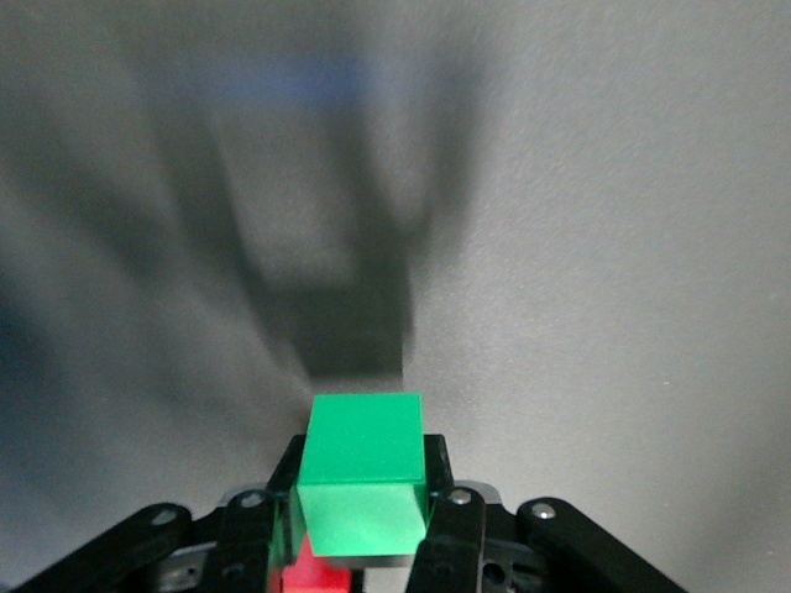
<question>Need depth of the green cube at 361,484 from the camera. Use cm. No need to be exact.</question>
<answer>I'd say 13 cm.</answer>
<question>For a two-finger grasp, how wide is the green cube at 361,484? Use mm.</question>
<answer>34 mm</answer>
